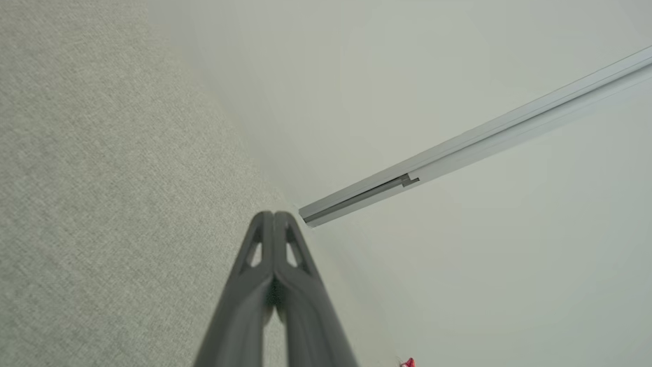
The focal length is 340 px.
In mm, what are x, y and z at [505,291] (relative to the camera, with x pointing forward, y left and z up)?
(854, -423, -258)

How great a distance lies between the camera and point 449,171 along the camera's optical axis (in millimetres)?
730

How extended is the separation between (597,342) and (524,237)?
0.391 metres

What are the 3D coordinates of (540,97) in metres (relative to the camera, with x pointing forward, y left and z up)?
(0.656, -0.377, 0.151)

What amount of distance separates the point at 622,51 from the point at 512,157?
233mm

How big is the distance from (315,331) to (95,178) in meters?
0.183

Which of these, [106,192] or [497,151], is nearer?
[106,192]

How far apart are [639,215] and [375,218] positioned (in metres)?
0.517

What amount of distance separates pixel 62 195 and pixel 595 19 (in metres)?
0.763

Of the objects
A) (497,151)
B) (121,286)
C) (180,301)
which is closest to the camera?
(121,286)

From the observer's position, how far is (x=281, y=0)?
611mm

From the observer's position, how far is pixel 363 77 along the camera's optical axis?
0.659 metres

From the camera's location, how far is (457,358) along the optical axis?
0.968 m

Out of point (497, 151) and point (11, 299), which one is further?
point (497, 151)

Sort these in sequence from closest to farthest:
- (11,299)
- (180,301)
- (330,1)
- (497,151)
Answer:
(11,299)
(180,301)
(330,1)
(497,151)

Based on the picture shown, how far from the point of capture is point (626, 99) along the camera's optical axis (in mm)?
647

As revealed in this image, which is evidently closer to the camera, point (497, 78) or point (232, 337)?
point (232, 337)

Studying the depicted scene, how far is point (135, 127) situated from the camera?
23.7cm

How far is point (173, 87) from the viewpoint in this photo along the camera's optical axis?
30.9 cm

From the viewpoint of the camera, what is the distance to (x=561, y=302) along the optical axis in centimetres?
85.4

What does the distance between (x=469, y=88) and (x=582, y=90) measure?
7.41 inches

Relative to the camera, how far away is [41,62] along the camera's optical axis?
7.44 inches

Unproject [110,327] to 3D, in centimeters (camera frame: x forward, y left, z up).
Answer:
(15.8, 10.9, -7.3)
